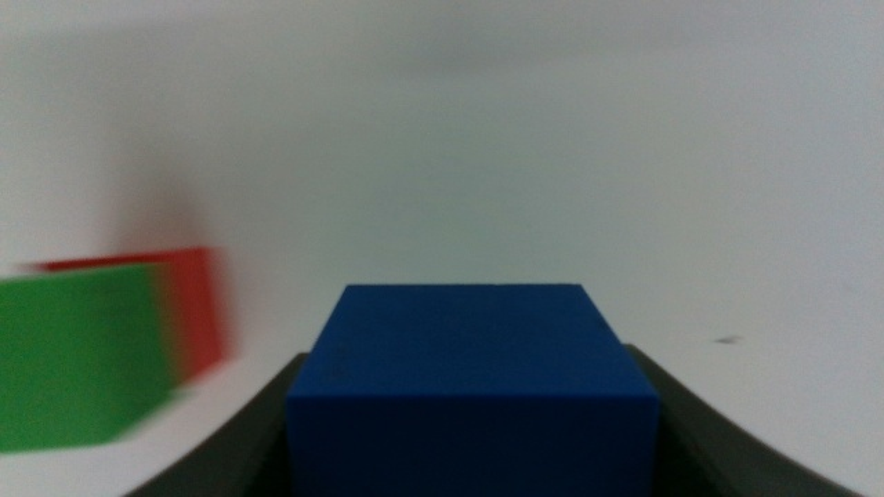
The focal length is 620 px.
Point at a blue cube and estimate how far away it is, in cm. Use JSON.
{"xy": [471, 392], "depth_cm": 9.6}
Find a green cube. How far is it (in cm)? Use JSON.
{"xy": [84, 354], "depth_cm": 17.8}
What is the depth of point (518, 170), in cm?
26.7
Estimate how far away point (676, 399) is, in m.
0.103
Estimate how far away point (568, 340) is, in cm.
12.0
